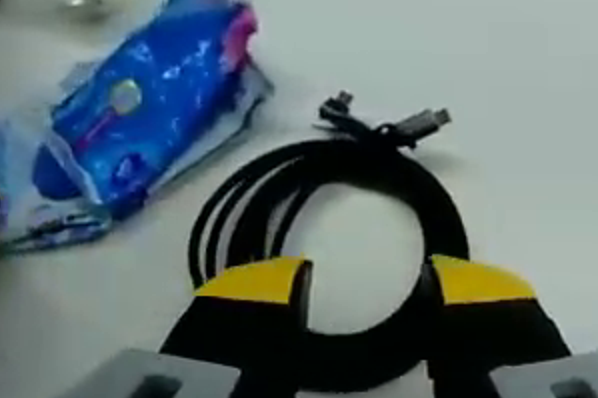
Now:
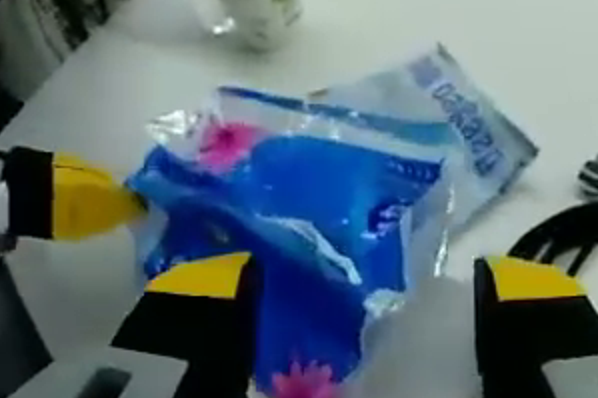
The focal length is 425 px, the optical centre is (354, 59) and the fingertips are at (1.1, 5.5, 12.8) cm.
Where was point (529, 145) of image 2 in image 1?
[265, 80]
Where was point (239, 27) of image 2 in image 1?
out of view
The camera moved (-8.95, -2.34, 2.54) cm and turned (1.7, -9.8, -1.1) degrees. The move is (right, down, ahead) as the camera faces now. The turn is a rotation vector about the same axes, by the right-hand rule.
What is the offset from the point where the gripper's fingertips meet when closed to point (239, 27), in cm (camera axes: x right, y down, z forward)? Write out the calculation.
Same point in image 1: out of view, so can't triangulate
Depth ≈ 32.0 cm
Right of the camera ≈ -9.0 cm
Down from the camera ≈ -2.5 cm
From the fingertips = (right, down, depth) - fingertips = (-9.0, -2.5, 32.0) - (1.1, 5.5, 12.8) = (-10.1, -8.0, 19.2) cm
Is that point where the fingertips would close? no
